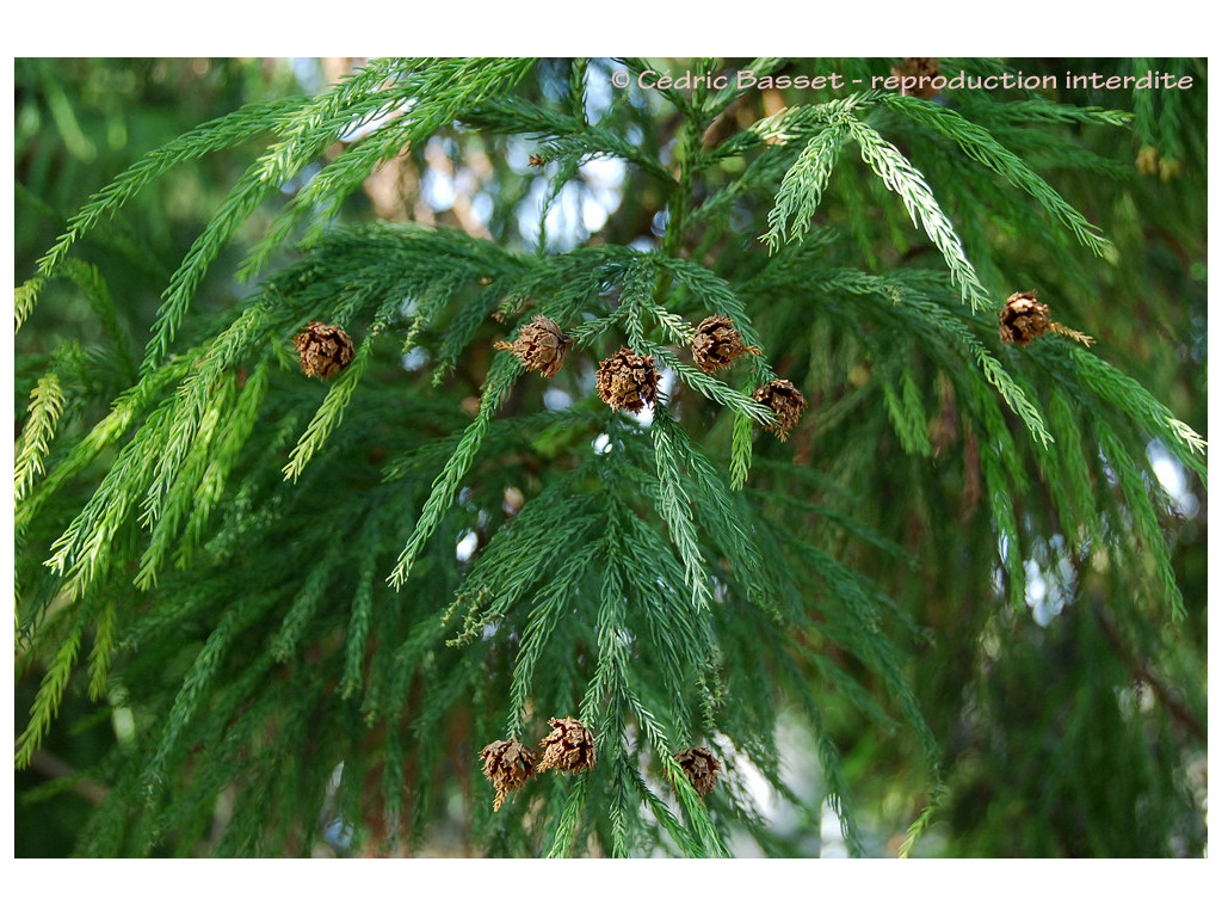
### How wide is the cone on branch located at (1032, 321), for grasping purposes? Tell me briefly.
Best guess: 2 centimetres.

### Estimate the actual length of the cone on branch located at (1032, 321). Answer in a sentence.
I make the cone on branch located at (1032, 321) about 3 centimetres.

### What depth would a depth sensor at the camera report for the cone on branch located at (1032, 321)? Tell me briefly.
Estimated at 43 centimetres.

